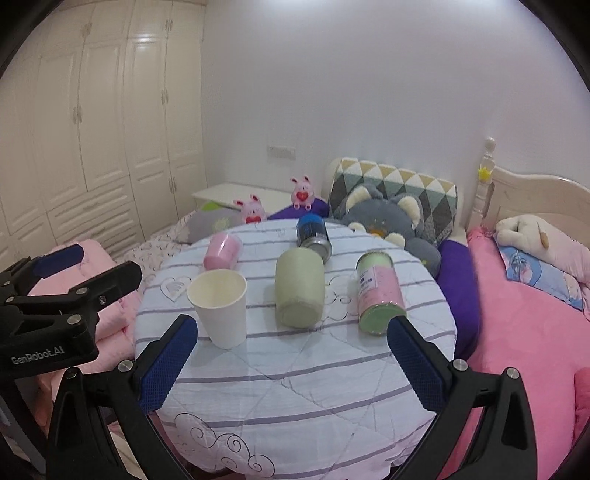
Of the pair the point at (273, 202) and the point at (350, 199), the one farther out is the point at (273, 202).
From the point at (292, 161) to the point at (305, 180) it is 49.1 cm.
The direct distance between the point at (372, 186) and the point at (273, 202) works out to 68.3 cm.
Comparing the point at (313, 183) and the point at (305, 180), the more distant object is the point at (313, 183).
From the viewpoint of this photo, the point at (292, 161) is 146.1 cm away.
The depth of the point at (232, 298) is 29.0 cm.
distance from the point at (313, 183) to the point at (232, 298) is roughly 128.6 cm
